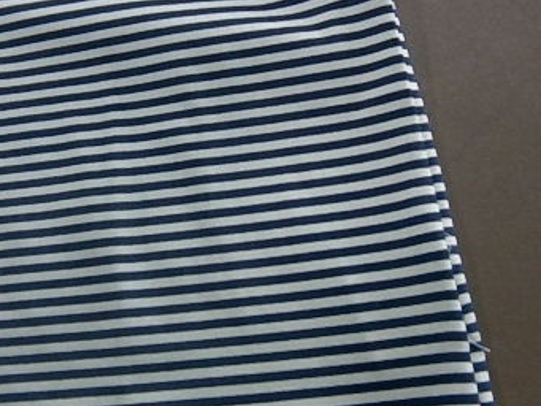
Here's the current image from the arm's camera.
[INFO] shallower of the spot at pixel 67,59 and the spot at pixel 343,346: The spot at pixel 343,346.
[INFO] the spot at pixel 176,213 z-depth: 260 mm.
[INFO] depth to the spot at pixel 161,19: 275 mm.
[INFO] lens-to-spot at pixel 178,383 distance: 247 mm.
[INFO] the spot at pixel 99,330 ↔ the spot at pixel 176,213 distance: 48 mm.
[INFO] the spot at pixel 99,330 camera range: 255 mm.
